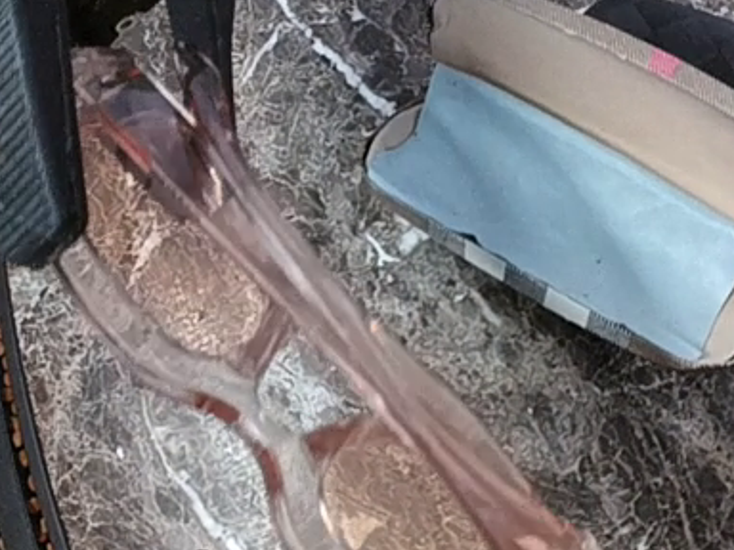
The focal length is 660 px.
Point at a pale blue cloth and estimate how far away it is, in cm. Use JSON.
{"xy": [490, 167], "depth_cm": 25.1}
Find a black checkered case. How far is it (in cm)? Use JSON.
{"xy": [601, 81], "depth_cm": 21.2}
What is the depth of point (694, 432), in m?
0.224
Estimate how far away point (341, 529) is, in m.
0.089
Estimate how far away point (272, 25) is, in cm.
31.2
